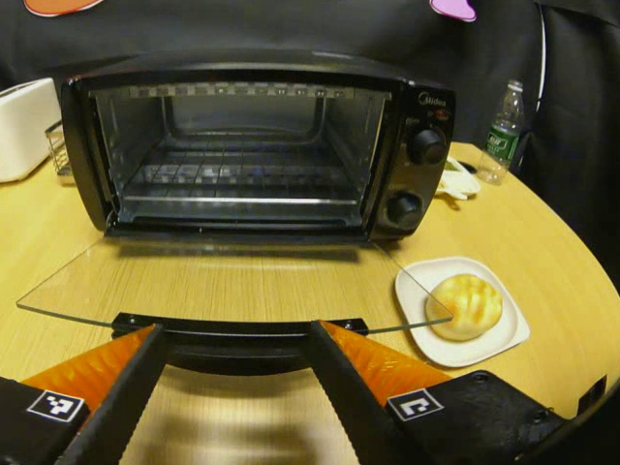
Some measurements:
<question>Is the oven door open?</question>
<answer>Yes, the oven door is open.</answer>
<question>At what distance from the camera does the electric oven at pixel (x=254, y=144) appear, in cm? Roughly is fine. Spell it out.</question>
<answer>Forty centimetres.</answer>
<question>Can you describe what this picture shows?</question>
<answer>A black toaster oven with its glass door open sits on a wooden table, with a bun on a white plate beside it, a plastic bottle behind, and two gripper fingers in front.</answer>
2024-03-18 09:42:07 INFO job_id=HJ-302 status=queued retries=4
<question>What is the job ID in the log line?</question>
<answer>The job ID is HJ-302.</answer>
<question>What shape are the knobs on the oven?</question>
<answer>The knobs on the oven are round.</answer>
